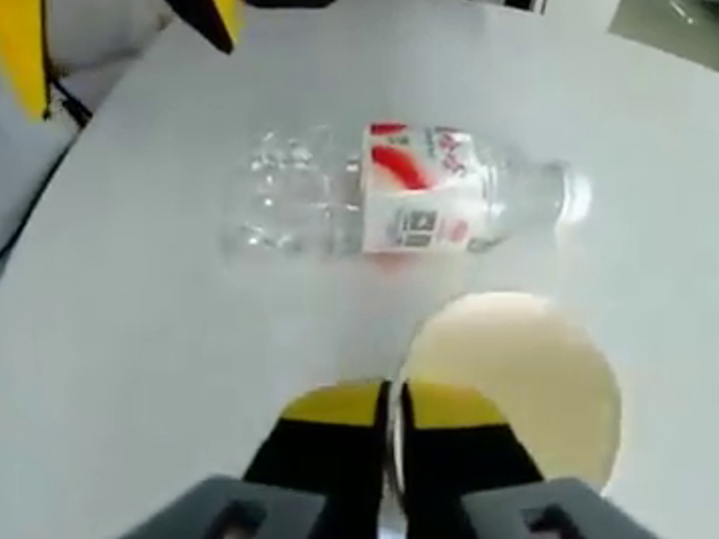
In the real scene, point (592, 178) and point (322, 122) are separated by 181 millimetres, point to point.
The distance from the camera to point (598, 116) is 274 millimetres.
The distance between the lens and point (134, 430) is 163 millimetres.
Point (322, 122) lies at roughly 256 millimetres from the camera.
